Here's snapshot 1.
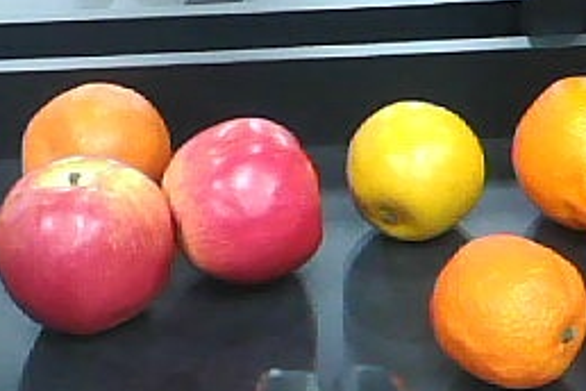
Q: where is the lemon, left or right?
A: right
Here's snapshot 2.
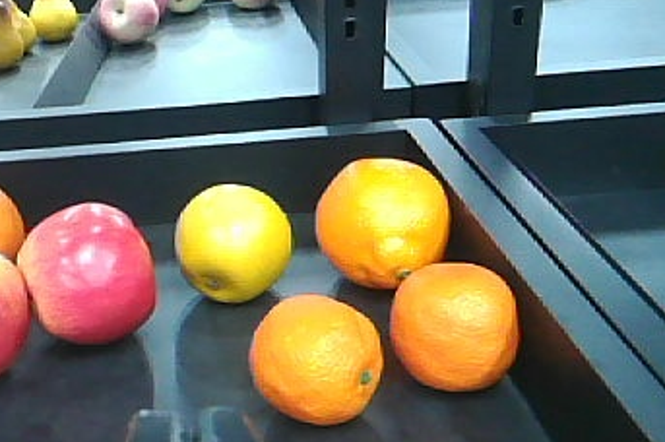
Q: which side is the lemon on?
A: left
